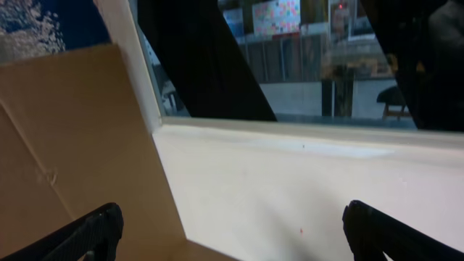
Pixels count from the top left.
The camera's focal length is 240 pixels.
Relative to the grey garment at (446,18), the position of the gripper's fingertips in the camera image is lower.
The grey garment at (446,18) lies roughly 345 mm from the fingertips.
